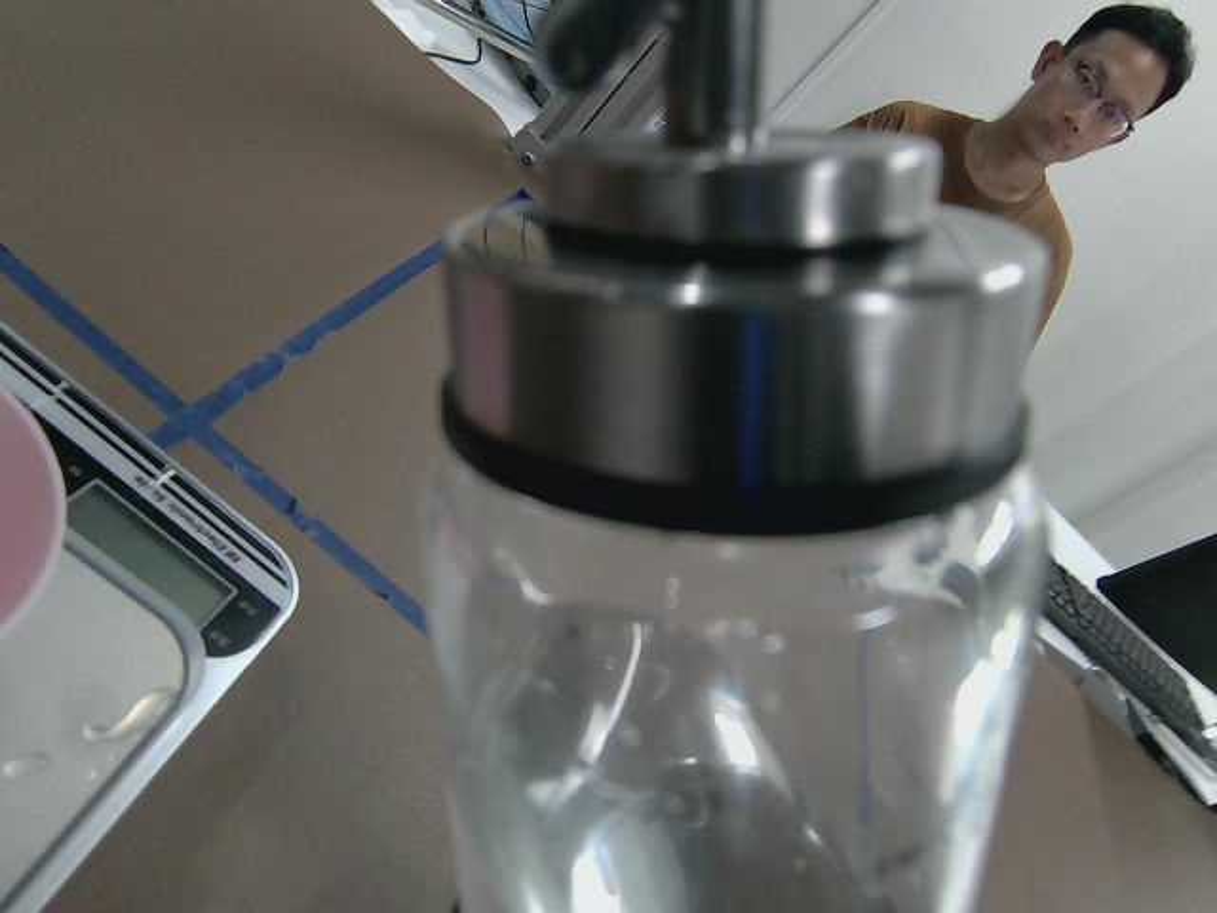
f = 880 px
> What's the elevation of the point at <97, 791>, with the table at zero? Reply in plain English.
It's 3.6 cm up.
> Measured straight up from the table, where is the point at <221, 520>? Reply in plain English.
Its height is 2.2 cm.
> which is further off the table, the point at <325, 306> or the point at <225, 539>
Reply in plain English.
It's the point at <225, 539>.
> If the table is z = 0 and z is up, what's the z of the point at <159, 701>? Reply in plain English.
Its height is 3.6 cm.
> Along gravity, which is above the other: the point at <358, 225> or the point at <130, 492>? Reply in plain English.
The point at <130, 492> is higher.
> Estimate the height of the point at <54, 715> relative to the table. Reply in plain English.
It's 3.5 cm up.
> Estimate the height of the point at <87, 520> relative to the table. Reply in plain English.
It's 2.2 cm up.
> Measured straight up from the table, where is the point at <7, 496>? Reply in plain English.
Its height is 11.6 cm.
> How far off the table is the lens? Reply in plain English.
It's 27.2 cm up.
